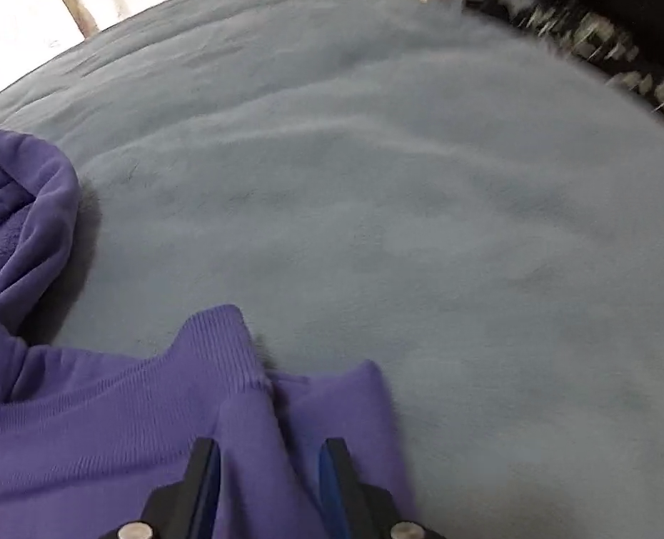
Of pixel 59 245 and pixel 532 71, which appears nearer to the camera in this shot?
pixel 59 245

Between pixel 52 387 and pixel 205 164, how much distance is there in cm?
19.0

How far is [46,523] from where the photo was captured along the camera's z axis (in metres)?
0.12

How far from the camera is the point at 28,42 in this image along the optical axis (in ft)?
2.68

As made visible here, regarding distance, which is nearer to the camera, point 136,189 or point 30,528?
point 30,528

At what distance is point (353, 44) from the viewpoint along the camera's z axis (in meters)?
0.42

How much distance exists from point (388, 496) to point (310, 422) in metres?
0.06

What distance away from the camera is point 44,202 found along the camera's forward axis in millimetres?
238

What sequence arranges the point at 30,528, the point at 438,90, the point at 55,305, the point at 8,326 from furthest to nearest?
1. the point at 438,90
2. the point at 55,305
3. the point at 8,326
4. the point at 30,528

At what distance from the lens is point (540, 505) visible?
4.92 inches

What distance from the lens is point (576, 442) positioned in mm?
138

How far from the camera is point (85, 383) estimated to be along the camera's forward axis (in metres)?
0.17

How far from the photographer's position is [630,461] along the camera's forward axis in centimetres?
12.7

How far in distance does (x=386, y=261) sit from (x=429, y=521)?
123 mm

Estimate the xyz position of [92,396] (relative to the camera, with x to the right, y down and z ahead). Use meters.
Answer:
(-0.104, 0.053, 0.164)

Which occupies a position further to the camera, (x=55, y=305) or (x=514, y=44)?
(x=514, y=44)

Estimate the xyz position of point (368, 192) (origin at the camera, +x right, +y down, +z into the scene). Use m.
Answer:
(0.021, -0.045, 0.253)

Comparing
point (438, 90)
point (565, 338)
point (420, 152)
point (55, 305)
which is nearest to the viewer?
point (565, 338)

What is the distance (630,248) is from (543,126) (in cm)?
12.0

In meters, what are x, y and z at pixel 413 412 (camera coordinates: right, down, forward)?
(0.032, 0.053, 0.159)

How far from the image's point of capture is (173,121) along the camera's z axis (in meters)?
0.37

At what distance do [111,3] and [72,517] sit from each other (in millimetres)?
1162

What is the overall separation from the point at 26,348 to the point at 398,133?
266 millimetres
